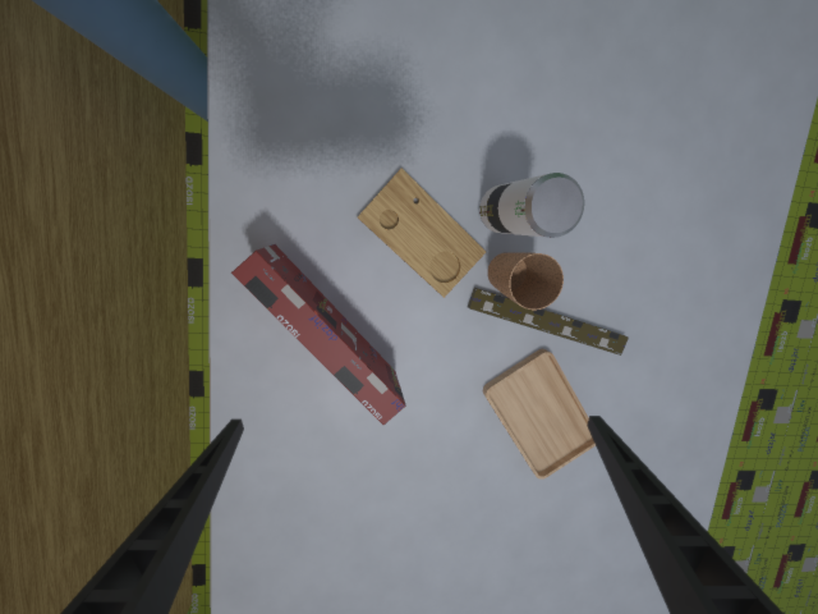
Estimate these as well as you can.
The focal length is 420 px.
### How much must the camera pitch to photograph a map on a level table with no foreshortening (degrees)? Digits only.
14

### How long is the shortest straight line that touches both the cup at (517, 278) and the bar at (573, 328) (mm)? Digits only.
5

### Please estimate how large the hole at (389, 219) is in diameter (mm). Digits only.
21

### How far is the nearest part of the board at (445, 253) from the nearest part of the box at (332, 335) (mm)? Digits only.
85

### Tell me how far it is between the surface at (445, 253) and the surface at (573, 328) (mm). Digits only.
182

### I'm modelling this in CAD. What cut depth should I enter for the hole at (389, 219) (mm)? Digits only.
9

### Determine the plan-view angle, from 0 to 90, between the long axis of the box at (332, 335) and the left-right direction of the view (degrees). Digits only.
49

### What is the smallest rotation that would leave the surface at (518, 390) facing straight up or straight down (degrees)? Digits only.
0

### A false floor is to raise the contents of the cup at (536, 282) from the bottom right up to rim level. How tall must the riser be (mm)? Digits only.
76

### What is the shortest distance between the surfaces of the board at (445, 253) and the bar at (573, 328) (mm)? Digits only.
21

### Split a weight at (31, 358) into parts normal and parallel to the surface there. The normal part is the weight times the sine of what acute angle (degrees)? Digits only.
0

